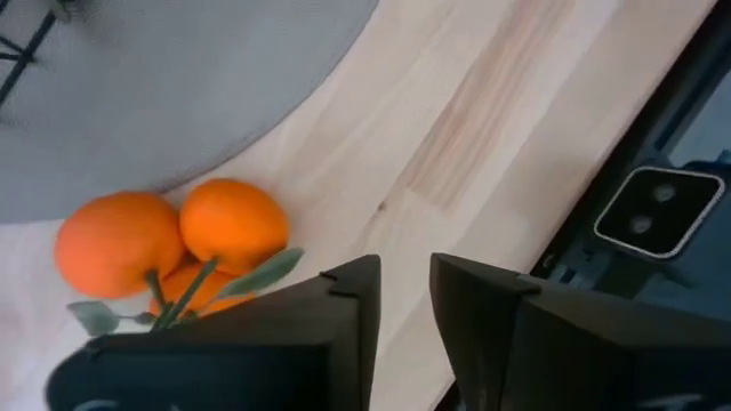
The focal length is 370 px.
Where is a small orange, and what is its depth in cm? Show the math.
Position in the image: (173, 244)
Opposite edges: (107, 195), (129, 296)
Size in the image = √((129 - 107)² + (296 - 195)²) = 103 px
Physical size ≈ 4.0 cm
Distance = focal length · physical size / size in the image = 370 · 4.0 / 103 = 14.4 cm
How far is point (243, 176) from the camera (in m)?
0.173
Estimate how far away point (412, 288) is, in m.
0.197
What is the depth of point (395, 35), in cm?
16.8
